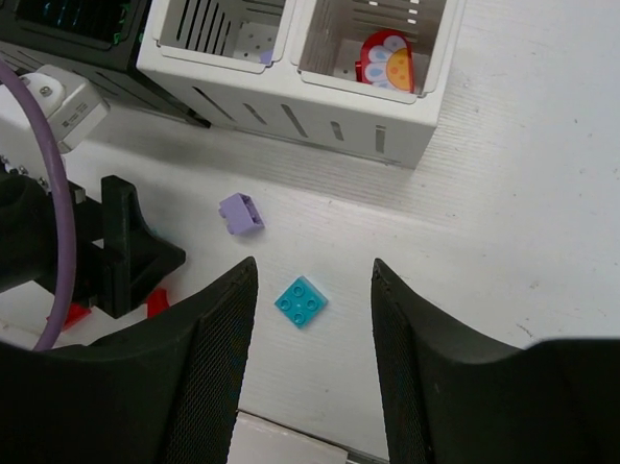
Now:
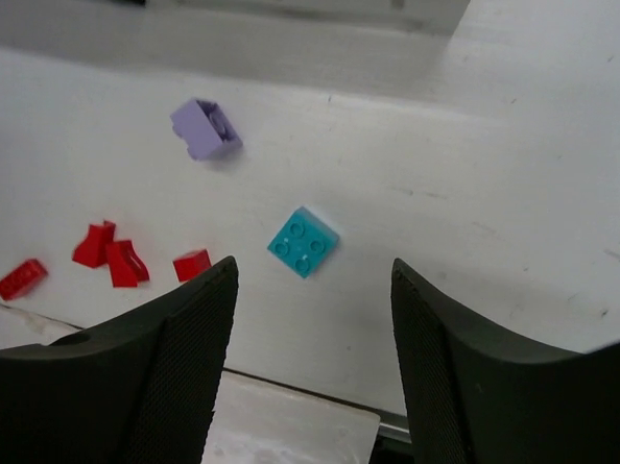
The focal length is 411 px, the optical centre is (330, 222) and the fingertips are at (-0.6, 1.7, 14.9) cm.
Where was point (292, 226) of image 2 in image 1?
[295, 288]
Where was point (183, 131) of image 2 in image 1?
[226, 214]
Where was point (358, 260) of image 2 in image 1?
[340, 319]
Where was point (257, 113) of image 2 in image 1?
[277, 206]
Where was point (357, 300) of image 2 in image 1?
[337, 351]
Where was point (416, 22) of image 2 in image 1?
[392, 160]
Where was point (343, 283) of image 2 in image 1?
[328, 336]
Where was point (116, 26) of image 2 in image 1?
[186, 138]
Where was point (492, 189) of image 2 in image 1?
[438, 274]
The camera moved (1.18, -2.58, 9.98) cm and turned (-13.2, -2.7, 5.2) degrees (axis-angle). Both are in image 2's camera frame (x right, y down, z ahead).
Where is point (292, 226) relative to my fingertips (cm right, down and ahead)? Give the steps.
Same point in image 1: (295, 288)
Lens distortion: small
With the camera's turn undone = (295, 288) rotated by (13.2, 2.7, -5.2) degrees = (317, 195)
Shift in y = 195 - 226 = -31 px
Pixels from centre = 195 - 222 = -27 px
Depth = (focal length * move down - pixels from centre * move ahead) / shift = (411 * (-2.58) - (-27) * 9.98) / (-31) = (-1060.38 - (-269.46)) / (-31) = -790.92 / (-31) = 25.5 cm
Right of the camera = (x - centre x) * depth / focal length = (292 - 330) * 25.5 / 411 = -2.4 cm
Down from the camera = (y - centre y) * depth / focal length = (226 - 222) * 25.5 / 411 = 0.2 cm
From the fingertips = (right, down, depth) - fingertips = (-2.4, 0.2, 25.5) - (-0.6, 1.7, 14.9) = (-1.8, -1.5, 10.6) cm
Would closing now pinch that exact spot? no
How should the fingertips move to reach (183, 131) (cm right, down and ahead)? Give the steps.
Same point in image 1: (226, 214)
Lens distortion: small
With the camera's turn undone = (226, 214) rotated by (13.2, 2.7, -5.2) degrees = (239, 127)
Shift in x = 239 - 183 = 56 px
Pixels from centre = 239 - 330 = -91 px
Depth = (focal length * move right - pixels from centre * move ahead) / shift = (411 * 1.18 - (-91) * 9.98) / 56 = (484.98 - (-908.18)) / 56 = 1393.16 / 56 = 24.9 cm
Right of the camera = (x - centre x) * depth / focal length = (183 - 330) * 24.9 / 411 = -8.9 cm
Down from the camera = (y - centre y) * depth / focal length = (131 - 222) * 24.9 / 411 = -5.5 cm
From the fingertips = (right, down, depth) - fingertips = (-8.9, -5.5, 24.9) - (-0.6, 1.7, 14.9) = (-8.3, -7.2, 10.0) cm
Would closing now pinch that exact spot? no
